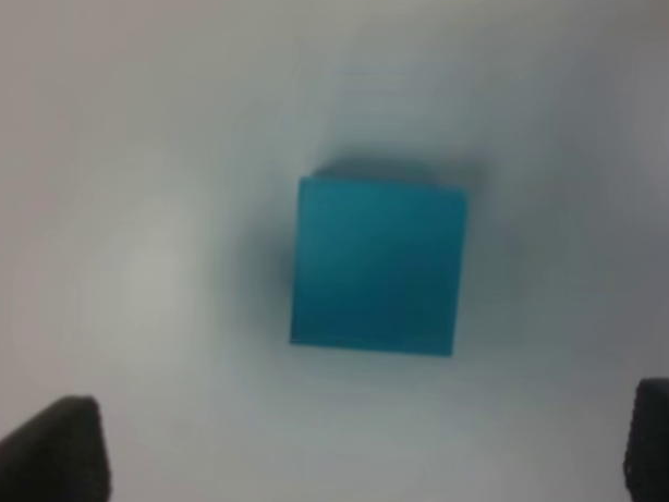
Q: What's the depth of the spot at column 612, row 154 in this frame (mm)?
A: Looks like 169mm.
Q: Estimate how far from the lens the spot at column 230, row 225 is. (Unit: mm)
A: Its depth is about 174mm.
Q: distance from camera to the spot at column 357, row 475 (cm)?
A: 18.1cm, roughly.
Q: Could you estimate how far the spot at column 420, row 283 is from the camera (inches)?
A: Somewhere near 5.6in.
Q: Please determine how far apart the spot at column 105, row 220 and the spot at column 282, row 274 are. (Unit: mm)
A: Roughly 49mm in a straight line.
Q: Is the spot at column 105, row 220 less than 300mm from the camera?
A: yes
